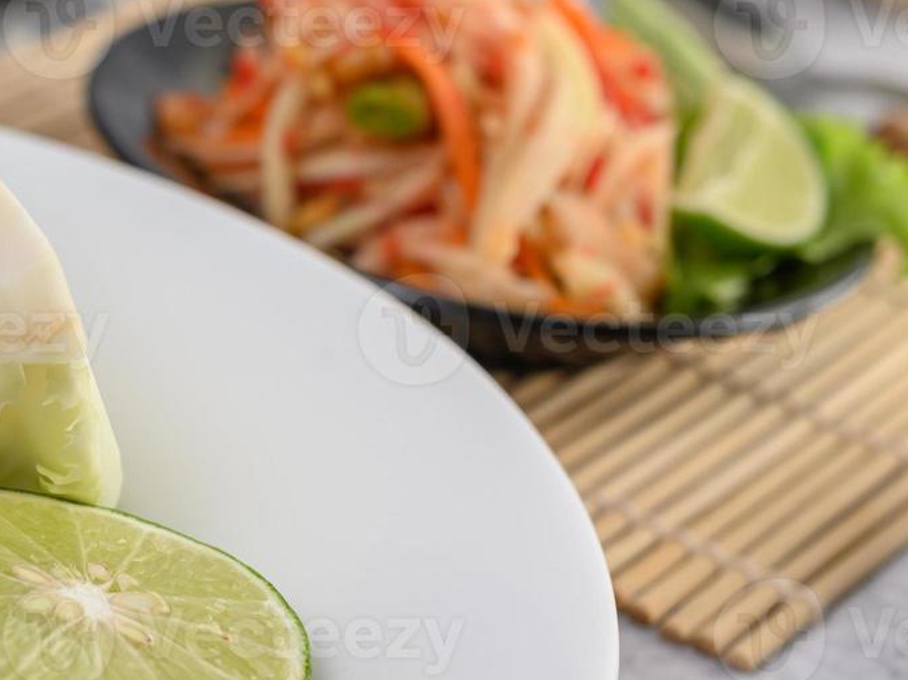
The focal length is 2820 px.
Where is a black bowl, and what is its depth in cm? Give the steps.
Location: (472, 327)
Endpoints: (95, 68), (780, 327)
Size in pixels = sqrt((780 - 95)^2 + (327 - 68)^2) = 732 px
True size: about 13.3 cm
Distance = focal length * true size / size in pixels = 2820 * 13.3 / 732 = 51.2 cm
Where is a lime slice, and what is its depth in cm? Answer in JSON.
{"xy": [80, 636], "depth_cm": 35.6}
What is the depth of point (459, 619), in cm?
37.4
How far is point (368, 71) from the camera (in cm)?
52.5
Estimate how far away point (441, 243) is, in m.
0.51
